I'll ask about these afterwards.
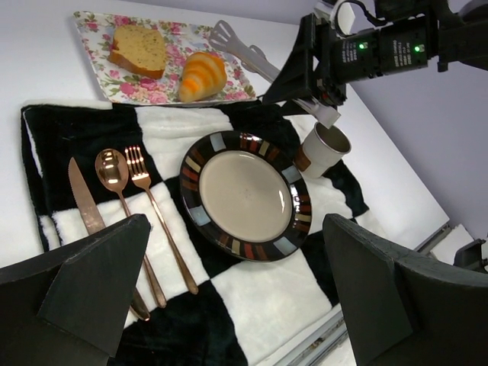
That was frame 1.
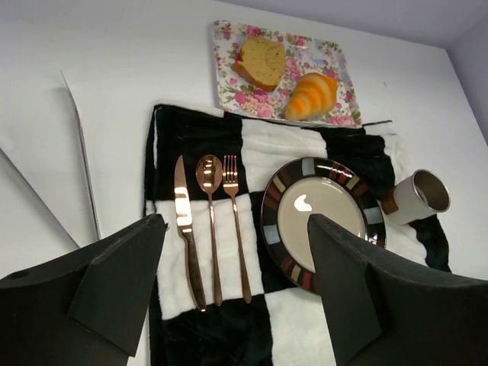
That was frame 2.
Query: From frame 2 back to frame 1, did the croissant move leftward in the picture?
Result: yes
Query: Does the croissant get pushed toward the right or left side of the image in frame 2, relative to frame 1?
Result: right
